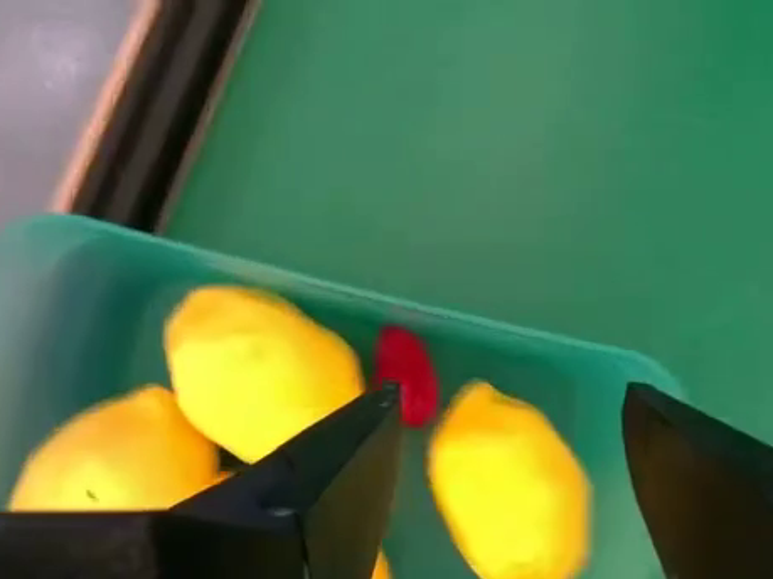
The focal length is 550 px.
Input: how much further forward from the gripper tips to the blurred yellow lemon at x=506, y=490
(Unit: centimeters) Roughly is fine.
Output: Approximately 4 centimeters.
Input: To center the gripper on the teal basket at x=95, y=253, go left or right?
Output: left
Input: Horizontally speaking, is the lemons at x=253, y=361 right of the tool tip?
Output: No.
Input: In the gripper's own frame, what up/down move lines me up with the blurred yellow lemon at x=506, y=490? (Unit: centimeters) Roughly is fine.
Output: It's 5 centimeters down in the gripper's frame.
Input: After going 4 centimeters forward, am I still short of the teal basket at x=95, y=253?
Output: Yes.
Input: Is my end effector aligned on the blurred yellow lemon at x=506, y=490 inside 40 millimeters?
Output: No.
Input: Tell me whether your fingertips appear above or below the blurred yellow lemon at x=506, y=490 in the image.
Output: The fingertips appear above the blurred yellow lemon at x=506, y=490 in the image.
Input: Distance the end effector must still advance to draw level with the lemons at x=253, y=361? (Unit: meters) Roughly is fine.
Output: 0.04 meters in the pointing direction.
